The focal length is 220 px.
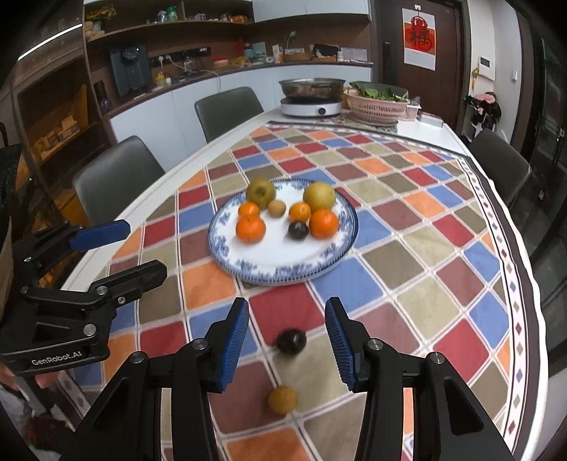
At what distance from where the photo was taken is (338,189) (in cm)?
37.8

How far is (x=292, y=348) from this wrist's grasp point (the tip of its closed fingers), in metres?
0.078

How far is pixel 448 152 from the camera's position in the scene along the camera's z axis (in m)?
0.507

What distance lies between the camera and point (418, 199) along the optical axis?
0.346m

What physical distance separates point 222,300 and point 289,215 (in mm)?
150

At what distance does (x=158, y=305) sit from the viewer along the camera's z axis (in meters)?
0.246

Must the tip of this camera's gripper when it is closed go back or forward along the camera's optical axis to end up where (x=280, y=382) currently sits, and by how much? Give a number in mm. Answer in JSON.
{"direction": "forward", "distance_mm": 50}

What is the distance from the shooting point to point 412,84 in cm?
147.1

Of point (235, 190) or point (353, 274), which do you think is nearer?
point (353, 274)

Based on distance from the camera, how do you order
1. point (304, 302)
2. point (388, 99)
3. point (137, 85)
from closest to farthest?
1. point (304, 302)
2. point (388, 99)
3. point (137, 85)

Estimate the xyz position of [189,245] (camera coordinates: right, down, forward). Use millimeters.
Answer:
(-151, 2, 317)

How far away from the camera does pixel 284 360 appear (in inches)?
7.67

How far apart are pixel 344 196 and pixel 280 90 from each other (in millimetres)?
1963

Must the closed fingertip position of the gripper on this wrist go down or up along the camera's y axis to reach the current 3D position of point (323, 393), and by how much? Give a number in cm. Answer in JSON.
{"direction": "down", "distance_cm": 10.2}

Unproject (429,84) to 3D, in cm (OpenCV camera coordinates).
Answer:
(142.1, -159.2, 137.3)

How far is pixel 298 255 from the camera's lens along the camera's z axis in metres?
0.280

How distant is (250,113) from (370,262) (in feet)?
3.228

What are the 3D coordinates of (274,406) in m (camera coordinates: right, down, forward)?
(-0.011, 0.138, 0.150)

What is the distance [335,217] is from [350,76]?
1831 mm

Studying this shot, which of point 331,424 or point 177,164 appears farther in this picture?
point 177,164

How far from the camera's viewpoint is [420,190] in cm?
36.7

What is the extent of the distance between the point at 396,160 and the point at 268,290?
0.437 m

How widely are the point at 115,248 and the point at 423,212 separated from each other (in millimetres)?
574

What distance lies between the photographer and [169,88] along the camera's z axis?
31.96 inches

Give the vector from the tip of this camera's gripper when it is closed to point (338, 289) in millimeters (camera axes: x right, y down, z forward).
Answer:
(59, 16, 115)

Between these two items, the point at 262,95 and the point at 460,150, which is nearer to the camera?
the point at 460,150

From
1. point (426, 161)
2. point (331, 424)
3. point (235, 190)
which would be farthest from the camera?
point (426, 161)
